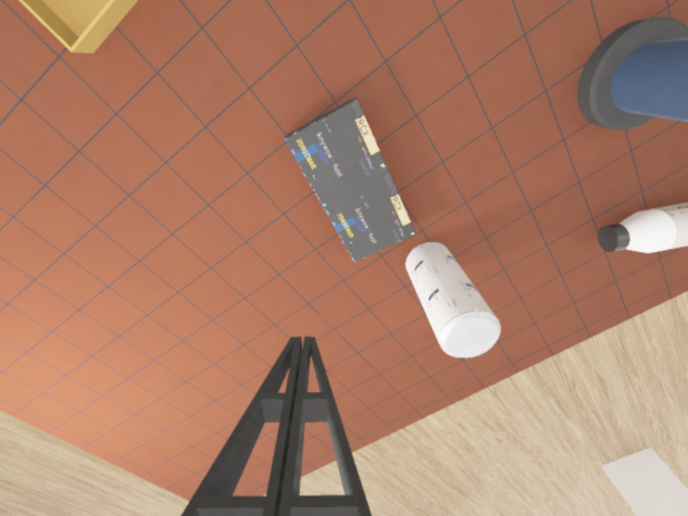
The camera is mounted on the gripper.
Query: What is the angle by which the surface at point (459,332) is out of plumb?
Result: 90°
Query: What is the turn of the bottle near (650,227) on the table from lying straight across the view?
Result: 10°
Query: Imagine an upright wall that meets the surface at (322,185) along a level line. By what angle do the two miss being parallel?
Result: 90°
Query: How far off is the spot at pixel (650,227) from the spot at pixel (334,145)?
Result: 0.345m
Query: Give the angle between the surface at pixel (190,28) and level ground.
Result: 0°
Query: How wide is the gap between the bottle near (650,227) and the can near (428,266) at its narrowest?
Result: 0.170m
